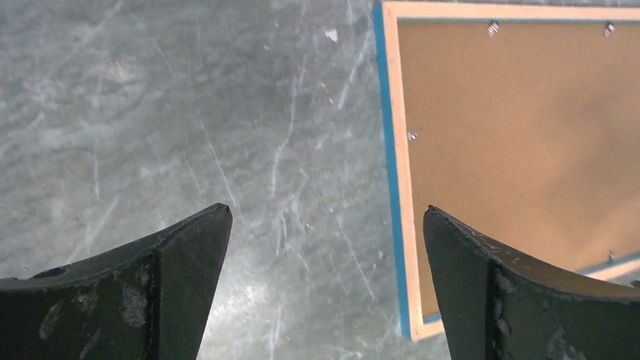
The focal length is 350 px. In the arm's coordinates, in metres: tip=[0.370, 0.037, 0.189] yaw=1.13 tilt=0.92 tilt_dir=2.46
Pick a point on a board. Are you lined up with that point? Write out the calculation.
Board: pixel (537, 135)
Where the gripper would land, going straight down: (275, 186)
Error right in the picture ≈ 0.298 m
Error up in the picture ≈ 0.059 m
Picture right, in the arm's axes = (cos(yaw), sin(yaw)) = (cos(1.13), sin(1.13)) = (0.427, 0.904)
Picture up, in the arm's axes = (-sin(yaw), cos(yaw)) = (-0.904, 0.427)
Move = error right × picture right + error up × picture up = 0.298 × (0.427, 0.904) + 0.059 × (-0.904, 0.427) = (0.074, 0.295) m
New position = tip + move = (0.370, 0.037) + (0.074, 0.295) = (0.444, 0.332) m
Distance to move = √(0.074² + 0.295²) = 0.304 m
Lined up (within 0.02 m)? 0.304 ≥ 0.02, so no
